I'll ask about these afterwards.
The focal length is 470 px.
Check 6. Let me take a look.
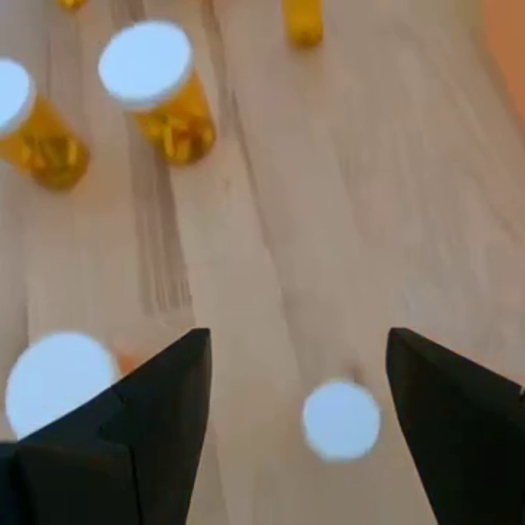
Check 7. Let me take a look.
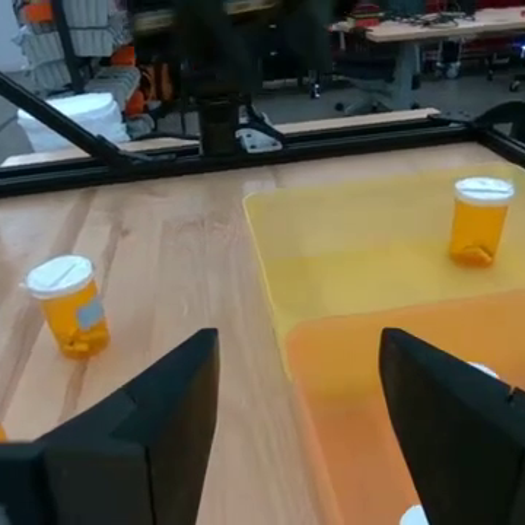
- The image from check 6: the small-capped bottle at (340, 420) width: 2.7 centimeters
